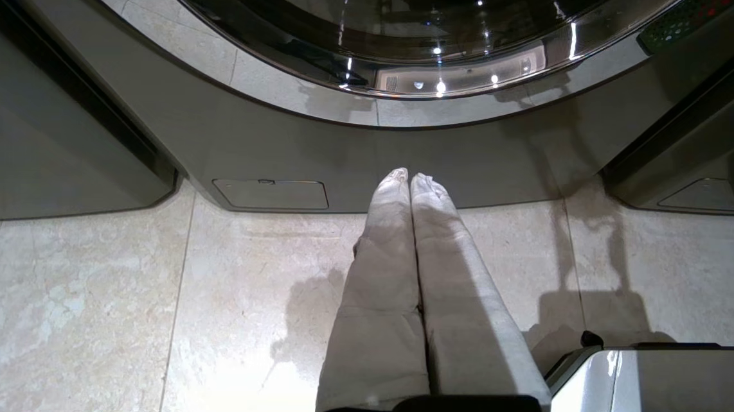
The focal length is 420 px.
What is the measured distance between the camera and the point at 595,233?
73.9cm

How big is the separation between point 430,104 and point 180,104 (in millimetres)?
262

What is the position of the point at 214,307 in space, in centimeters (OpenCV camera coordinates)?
(-24.9, 16.7, 68.2)

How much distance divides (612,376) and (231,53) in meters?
0.471

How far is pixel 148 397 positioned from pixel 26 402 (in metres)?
0.186

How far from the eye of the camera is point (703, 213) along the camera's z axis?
747mm

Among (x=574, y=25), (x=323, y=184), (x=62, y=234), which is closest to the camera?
(x=574, y=25)

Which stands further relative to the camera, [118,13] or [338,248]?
[338,248]

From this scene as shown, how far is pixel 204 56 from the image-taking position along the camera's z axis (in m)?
0.365

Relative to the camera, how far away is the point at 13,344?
66.0 cm

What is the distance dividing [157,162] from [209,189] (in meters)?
0.107

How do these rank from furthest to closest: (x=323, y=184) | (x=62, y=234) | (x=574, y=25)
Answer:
(x=62, y=234)
(x=323, y=184)
(x=574, y=25)

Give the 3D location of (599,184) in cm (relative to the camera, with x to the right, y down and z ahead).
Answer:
(43.5, -4.0, 77.4)

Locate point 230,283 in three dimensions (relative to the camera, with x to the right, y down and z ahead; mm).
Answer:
(-227, 130, 697)

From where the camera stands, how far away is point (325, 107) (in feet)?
1.415

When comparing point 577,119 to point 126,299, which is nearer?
point 577,119

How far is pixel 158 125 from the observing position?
0.479 meters

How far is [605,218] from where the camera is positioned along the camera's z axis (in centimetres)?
75.0

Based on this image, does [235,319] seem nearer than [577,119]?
No

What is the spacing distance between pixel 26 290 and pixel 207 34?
0.619 metres

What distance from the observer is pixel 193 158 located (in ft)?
1.819

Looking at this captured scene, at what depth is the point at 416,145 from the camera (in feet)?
1.747

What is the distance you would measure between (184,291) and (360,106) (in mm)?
461
